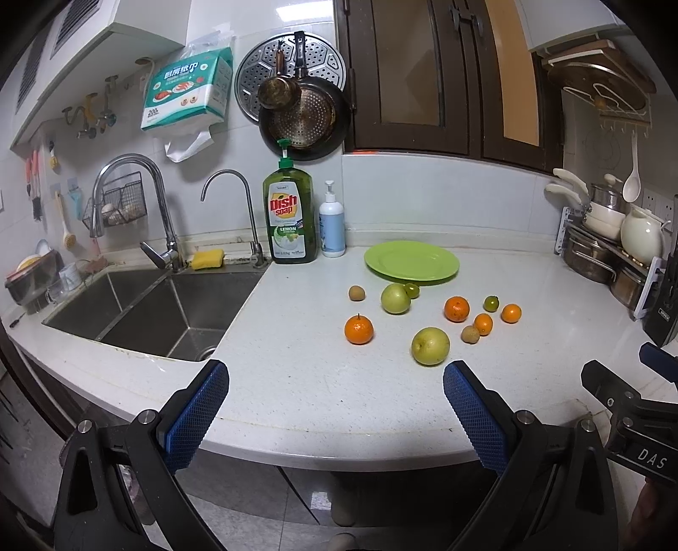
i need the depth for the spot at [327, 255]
64.7 centimetres
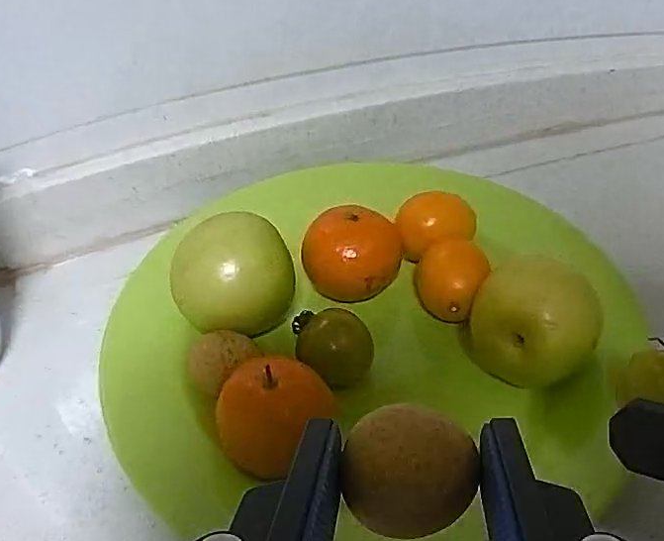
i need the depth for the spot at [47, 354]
25.5 centimetres
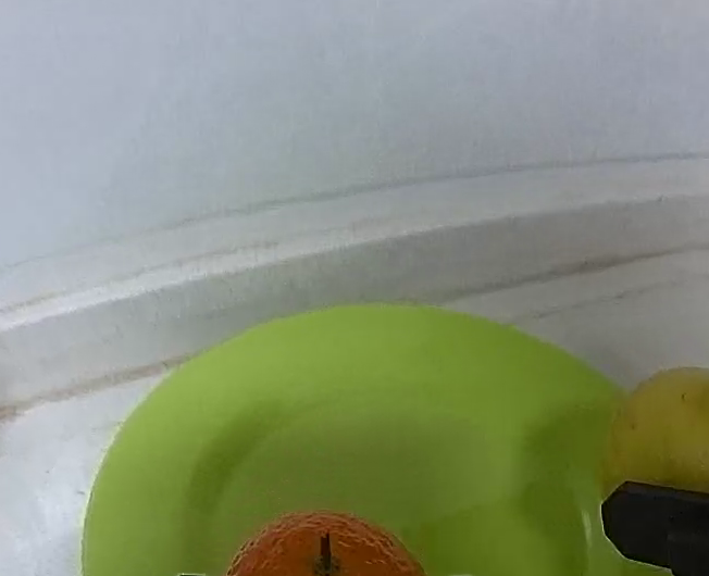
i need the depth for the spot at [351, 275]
31.9 centimetres
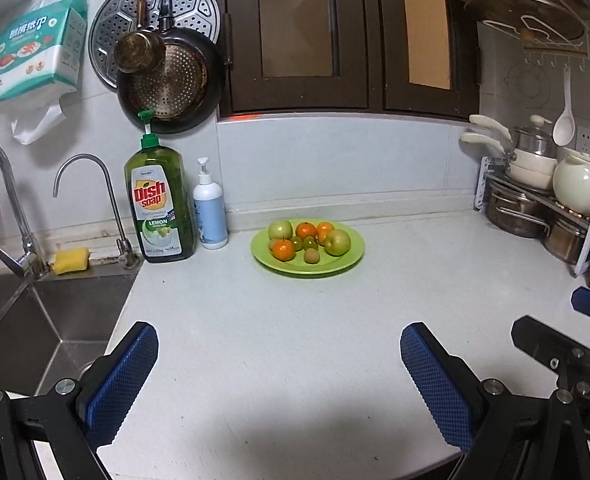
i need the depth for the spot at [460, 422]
6.2 centimetres
